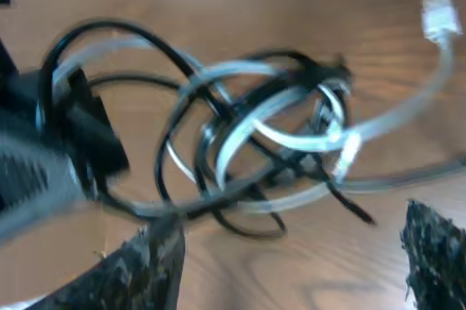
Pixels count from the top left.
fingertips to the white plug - 0.272 m
